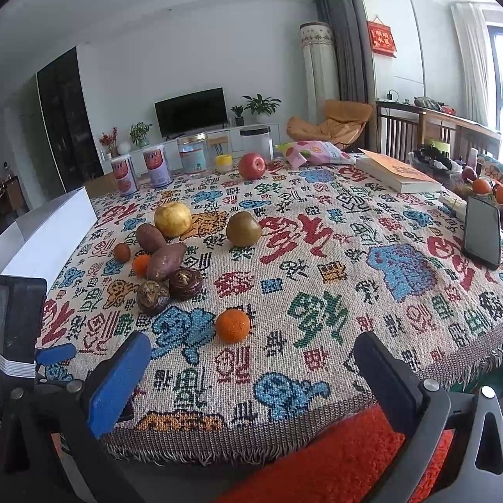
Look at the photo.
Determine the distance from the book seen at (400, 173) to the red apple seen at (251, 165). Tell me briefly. Straight line: 34.8 cm.
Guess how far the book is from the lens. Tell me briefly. Approximately 43.5 cm.
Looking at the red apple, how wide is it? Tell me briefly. Roughly 7.0 cm.
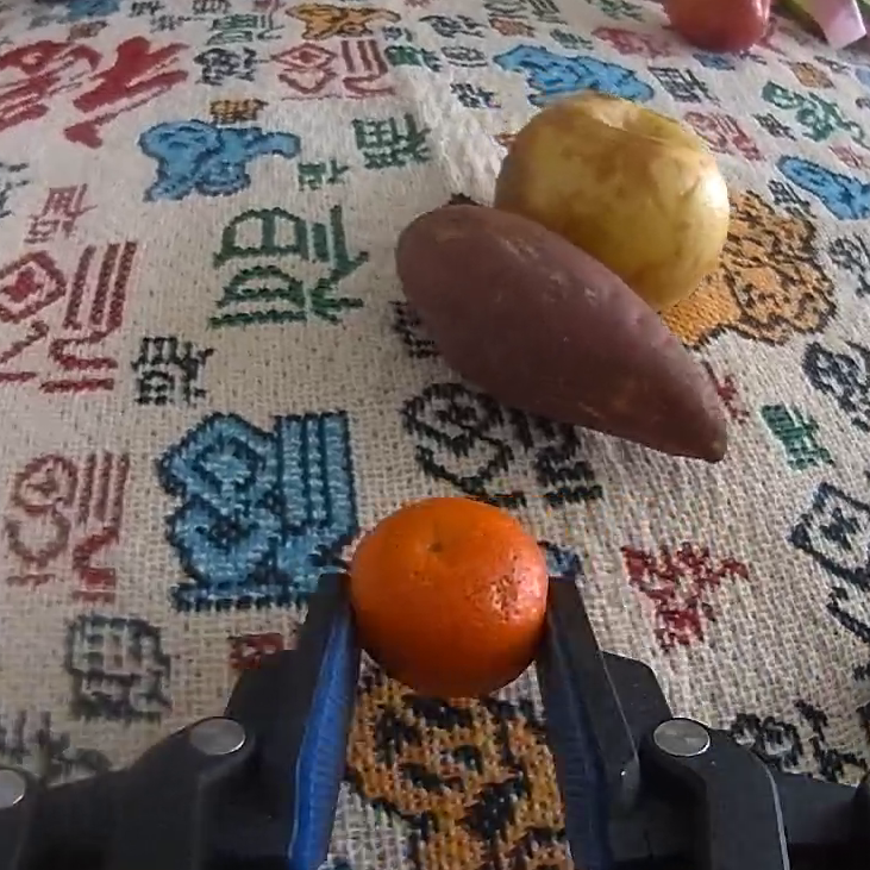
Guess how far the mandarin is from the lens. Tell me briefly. Approximately 9.8 cm.
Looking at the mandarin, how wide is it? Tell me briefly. Roughly 2.8 cm.
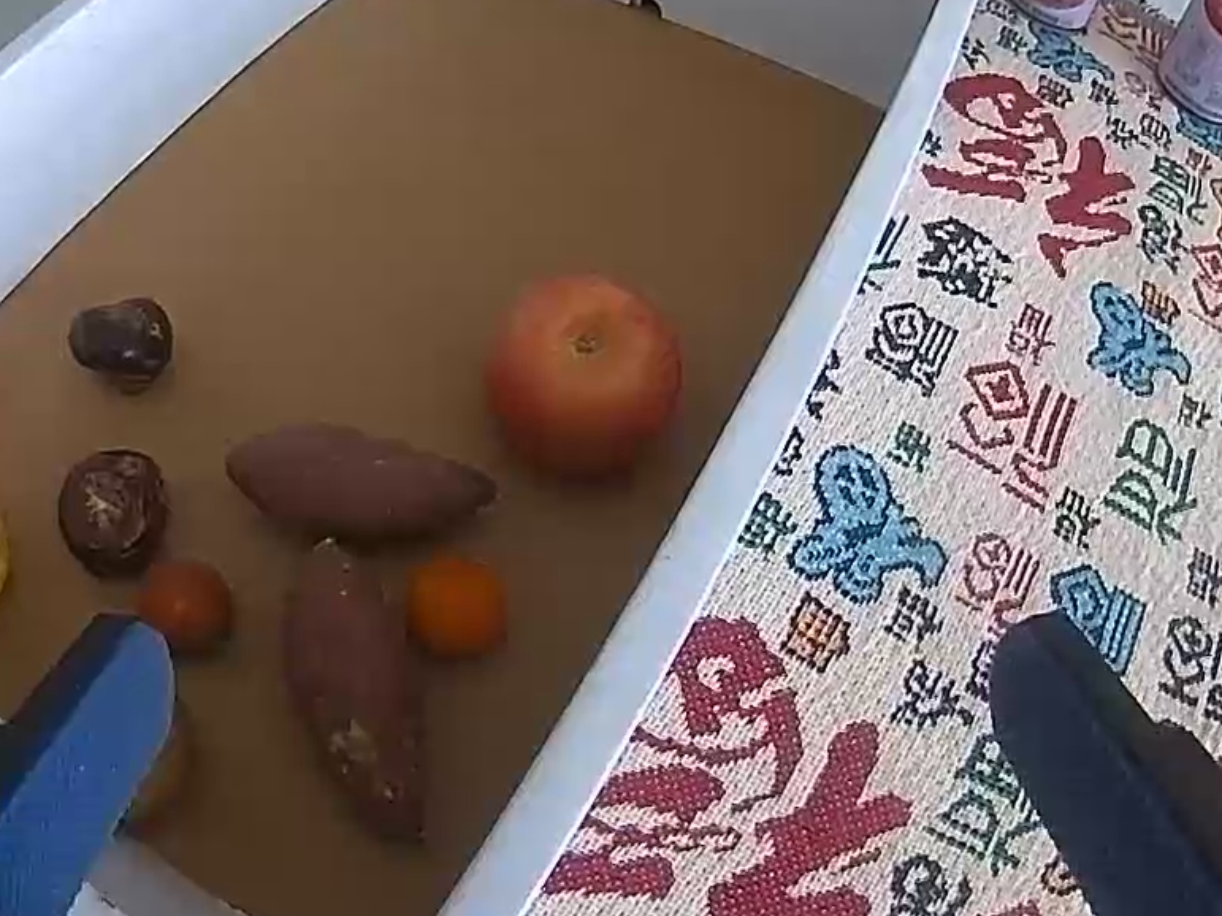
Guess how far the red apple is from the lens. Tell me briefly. Approximately 31.9 cm.
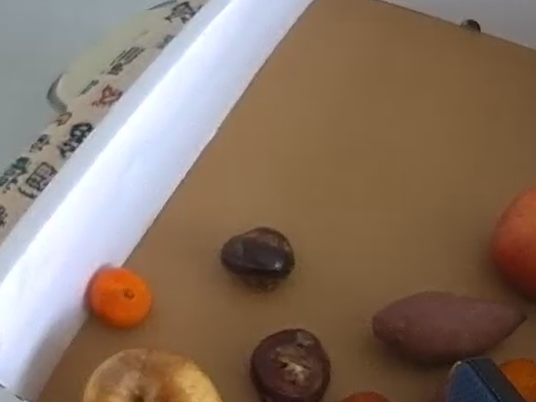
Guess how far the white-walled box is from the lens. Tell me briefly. Approximately 36.9 cm.
